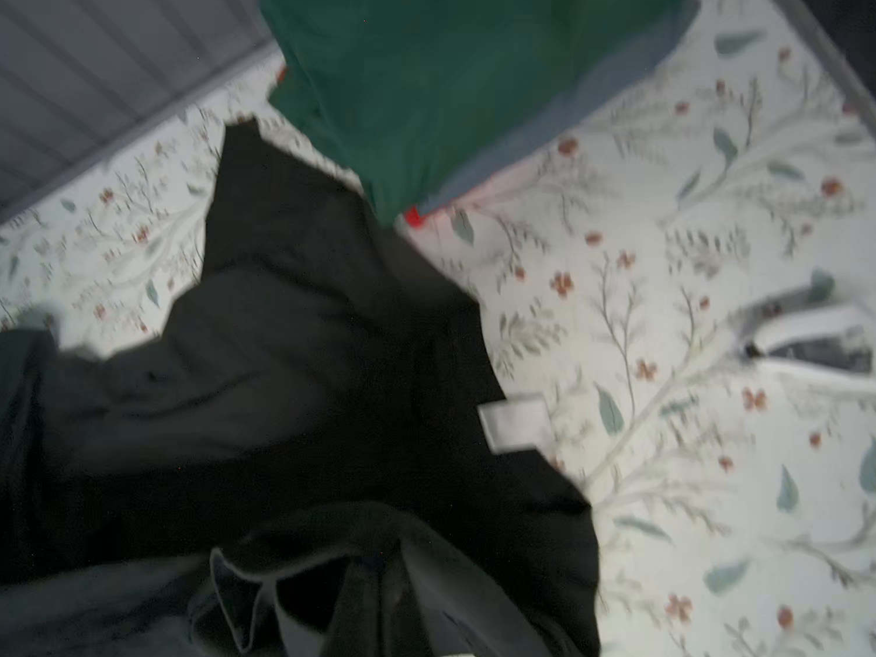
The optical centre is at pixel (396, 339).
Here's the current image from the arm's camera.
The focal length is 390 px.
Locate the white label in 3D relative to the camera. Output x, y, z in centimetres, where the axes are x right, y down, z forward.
(9.7, 6.0, 29.0)
